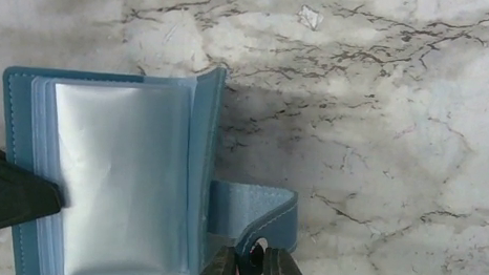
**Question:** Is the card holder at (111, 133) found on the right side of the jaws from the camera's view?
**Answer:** No

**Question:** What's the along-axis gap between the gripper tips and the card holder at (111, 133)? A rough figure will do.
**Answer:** 7 centimetres

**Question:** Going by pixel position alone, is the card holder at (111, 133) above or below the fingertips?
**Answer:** Above

